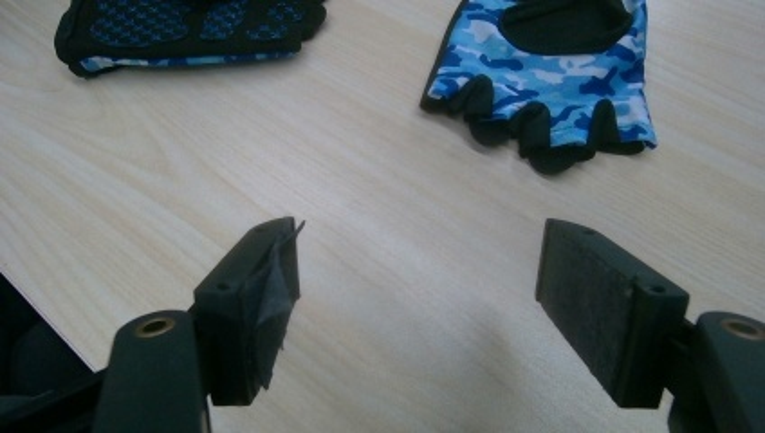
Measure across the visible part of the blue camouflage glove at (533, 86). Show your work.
True span ≈ 9.0 cm
Edges: (426, 86), (643, 86)
Apparent span = 643 − 426 = 217 px
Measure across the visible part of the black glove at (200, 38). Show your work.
True span ≈ 11.2 cm
Edges: (55, 38), (309, 38)
Apparent span = 309 − 55 = 254 px
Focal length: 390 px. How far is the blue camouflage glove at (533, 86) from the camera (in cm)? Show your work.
Distance = focal length × true span ÷ apparent span = 390 × 9.0 ÷ 217 = 16.2 cm
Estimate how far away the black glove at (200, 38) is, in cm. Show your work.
Distance = focal length × true span ÷ apparent span = 390 × 11.2 ÷ 254 = 17.2 cm
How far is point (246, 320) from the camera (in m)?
0.066
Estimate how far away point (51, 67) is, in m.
0.188
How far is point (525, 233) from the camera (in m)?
0.141
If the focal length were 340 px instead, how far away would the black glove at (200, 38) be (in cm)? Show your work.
Distance = focal length × true span ÷ apparent span = 340 × 11.2 ÷ 254 = 15.0 cm
